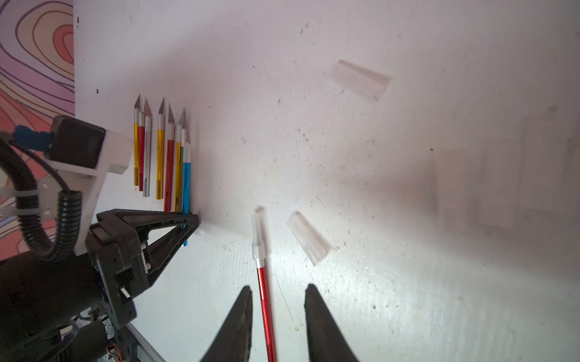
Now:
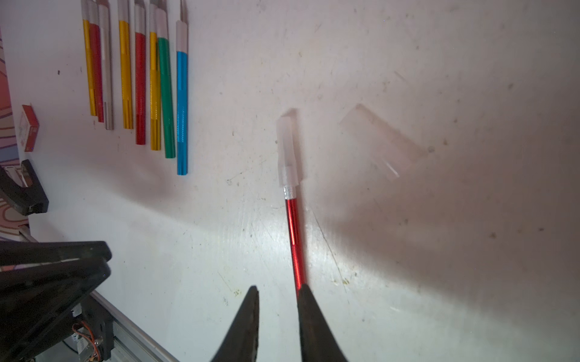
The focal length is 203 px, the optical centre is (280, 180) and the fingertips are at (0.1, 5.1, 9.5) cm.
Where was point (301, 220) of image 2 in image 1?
[267, 282]
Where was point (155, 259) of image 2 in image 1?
[172, 297]
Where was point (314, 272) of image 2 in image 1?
[277, 320]
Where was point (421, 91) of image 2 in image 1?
[330, 210]
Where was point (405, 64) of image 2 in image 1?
[321, 193]
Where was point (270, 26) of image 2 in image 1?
[248, 153]
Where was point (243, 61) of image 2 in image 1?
[233, 171]
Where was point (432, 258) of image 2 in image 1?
[344, 318]
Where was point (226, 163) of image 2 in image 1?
[222, 234]
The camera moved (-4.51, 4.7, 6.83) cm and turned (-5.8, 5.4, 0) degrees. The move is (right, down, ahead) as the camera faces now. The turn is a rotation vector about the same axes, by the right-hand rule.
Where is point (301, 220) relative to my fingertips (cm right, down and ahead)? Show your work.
Match in image 1: (267, 282)
Lens distortion: small
Without the rotation = (267, 282) rotated by (5.8, -5.4, 0) degrees = (249, 258)
Shift in x = 249 - 301 = -52 px
Pixels from centre = 249 - 280 = -31 px
Depth = (focal length × move right - pixels from centre × move ahead) / shift = (203 × (-4.51) - (-31) × 6.83) / (-52) = (-915.53 - (-211.73)) / (-52) = -703.8 / (-52) = 13.5 cm
Right of the camera ≈ 1.4 cm
Down from the camera ≈ 2.5 cm
From the fingertips = (right, down, depth) - fingertips = (1.4, 2.5, 13.5) - (0.1, 5.1, 9.5) = (1.3, -2.6, 4.0) cm
Would the fingertips close on that exact spot? no
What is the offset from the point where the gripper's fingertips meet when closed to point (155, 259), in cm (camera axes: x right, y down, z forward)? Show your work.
Match in image 1: (172, 297)
Lens distortion: small, but non-square pixels can throw off triangulation
Depth ≈ 22.6 cm
Right of the camera ≈ -13.9 cm
Down from the camera ≈ 8.2 cm
From the fingertips = (right, down, depth) - fingertips = (-13.9, 8.2, 22.6) - (0.1, 5.1, 9.5) = (-14.0, 3.1, 13.1) cm
Would the fingertips close on that exact spot? no
